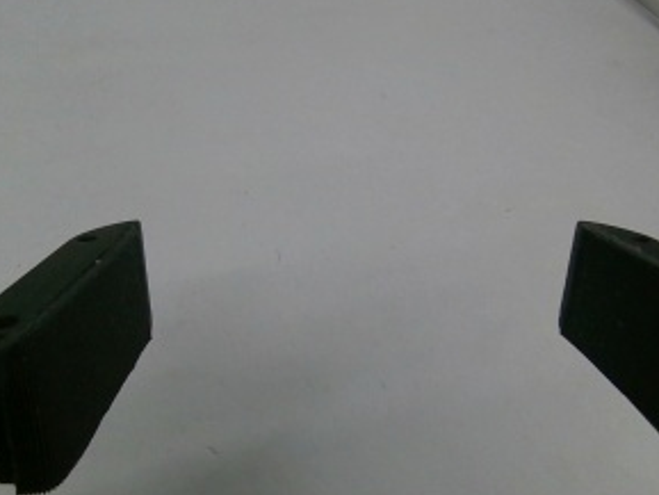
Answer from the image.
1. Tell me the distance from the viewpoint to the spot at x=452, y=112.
23.5 centimeters.
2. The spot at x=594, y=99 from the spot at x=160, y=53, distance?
22.2 centimeters.
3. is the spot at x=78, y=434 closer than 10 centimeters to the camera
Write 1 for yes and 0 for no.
1
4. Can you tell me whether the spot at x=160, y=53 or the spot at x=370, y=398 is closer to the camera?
The spot at x=370, y=398.
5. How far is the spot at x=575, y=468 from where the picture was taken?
15.3 centimeters.
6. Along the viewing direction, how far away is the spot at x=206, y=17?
24.3 centimeters.
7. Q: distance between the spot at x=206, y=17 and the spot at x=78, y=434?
22.4 centimeters.
